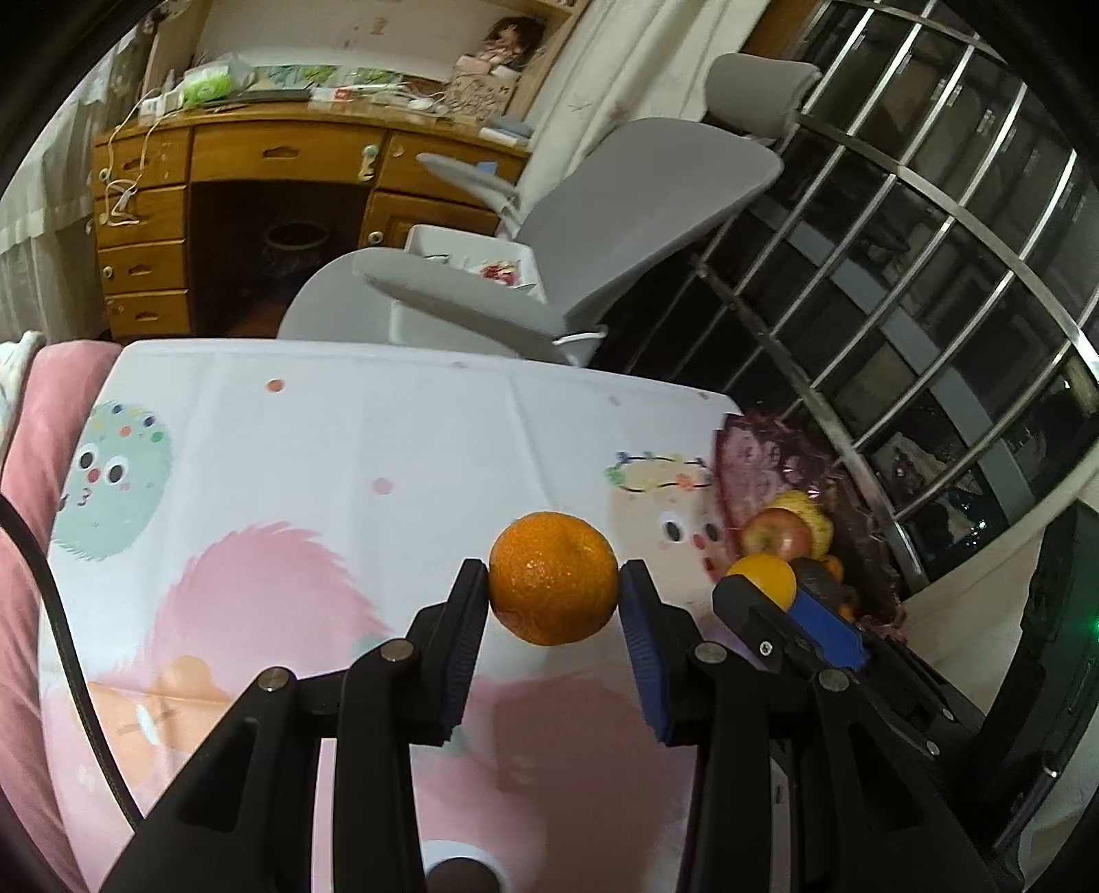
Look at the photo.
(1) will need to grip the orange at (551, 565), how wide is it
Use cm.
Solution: 4 cm wide.
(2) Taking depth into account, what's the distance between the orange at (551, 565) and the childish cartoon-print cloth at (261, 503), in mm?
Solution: About 187 mm apart.
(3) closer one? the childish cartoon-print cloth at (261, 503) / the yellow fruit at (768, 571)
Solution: The yellow fruit is nearer.
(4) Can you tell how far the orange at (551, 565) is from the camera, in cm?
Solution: 11 cm from the camera.
